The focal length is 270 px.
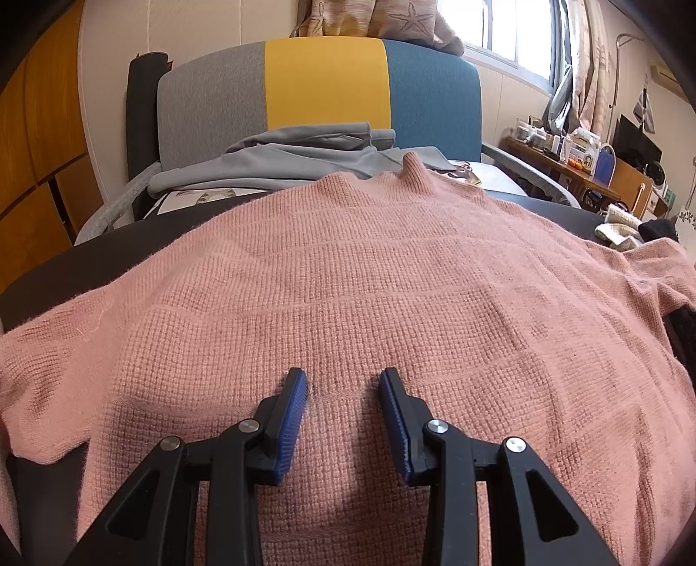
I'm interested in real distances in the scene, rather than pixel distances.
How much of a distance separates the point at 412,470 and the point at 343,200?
236 millimetres

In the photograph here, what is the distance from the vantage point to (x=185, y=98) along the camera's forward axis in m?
0.528

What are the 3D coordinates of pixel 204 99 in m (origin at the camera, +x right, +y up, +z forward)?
(-0.412, 0.606, 0.545)

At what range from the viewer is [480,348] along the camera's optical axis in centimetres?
13.4

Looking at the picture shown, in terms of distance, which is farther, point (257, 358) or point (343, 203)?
point (343, 203)

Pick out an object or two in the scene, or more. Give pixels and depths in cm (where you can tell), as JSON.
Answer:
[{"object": "grey garment", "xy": [279, 161], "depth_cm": 54.1}, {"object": "pink knitted sweater", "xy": [348, 283], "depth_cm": 16.9}, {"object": "cluttered desk", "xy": [579, 166]}, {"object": "dark table", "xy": [87, 257]}]

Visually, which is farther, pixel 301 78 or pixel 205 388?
pixel 301 78

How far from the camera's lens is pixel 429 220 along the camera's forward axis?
23.3cm

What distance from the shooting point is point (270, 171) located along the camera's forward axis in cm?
52.7

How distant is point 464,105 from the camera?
666 mm

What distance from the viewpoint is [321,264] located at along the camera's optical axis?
0.181 m

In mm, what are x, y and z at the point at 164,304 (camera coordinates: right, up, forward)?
(-114, -1, 144)

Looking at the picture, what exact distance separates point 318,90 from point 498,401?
0.833m

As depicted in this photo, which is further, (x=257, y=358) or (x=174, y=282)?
(x=174, y=282)

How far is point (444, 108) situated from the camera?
667mm

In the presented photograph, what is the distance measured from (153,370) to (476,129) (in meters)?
1.068

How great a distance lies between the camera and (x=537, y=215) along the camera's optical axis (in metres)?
0.267

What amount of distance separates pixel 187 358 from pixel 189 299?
45 millimetres
